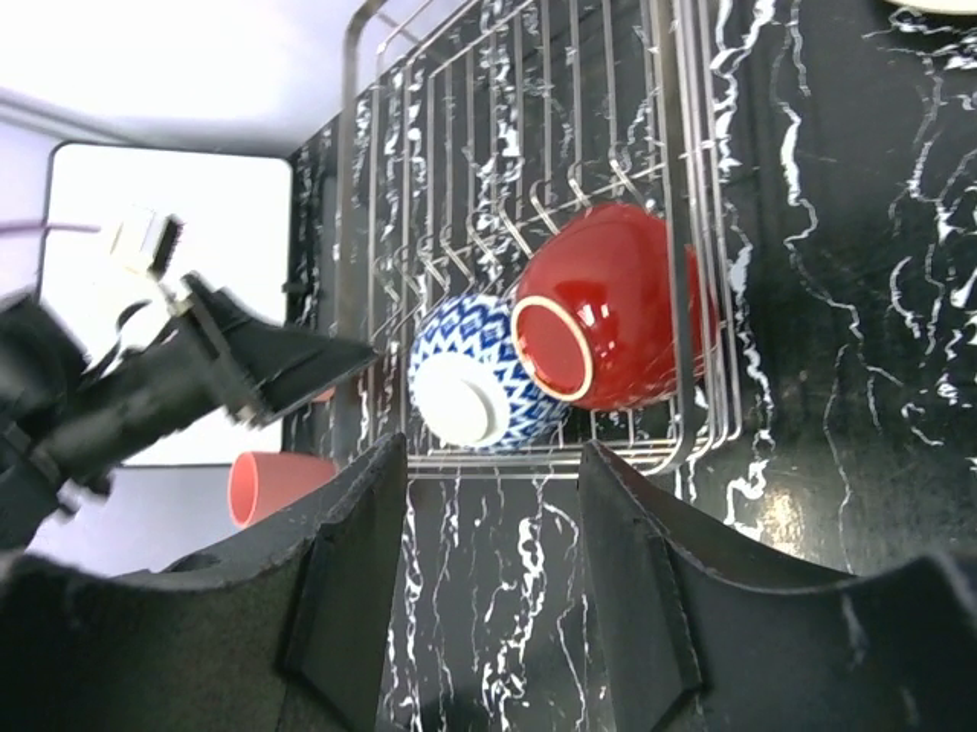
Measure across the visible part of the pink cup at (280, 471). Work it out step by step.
Physical span: about 9.8 cm
Opposite edges: (228, 498), (313, 456)
Span in pixels = sqrt((313 - 228)^2 + (498 - 456)^2) = 95 px
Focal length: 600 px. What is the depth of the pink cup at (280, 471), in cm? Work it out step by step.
Depth = focal length * physical span / span in pixels = 600 * 9.8 / 95 = 61.9 cm
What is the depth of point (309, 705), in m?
0.075
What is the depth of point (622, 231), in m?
0.305
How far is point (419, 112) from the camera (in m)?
0.634
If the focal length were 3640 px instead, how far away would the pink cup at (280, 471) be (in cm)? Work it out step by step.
Depth = focal length * physical span / span in pixels = 3640 * 9.8 / 95 = 375.5 cm
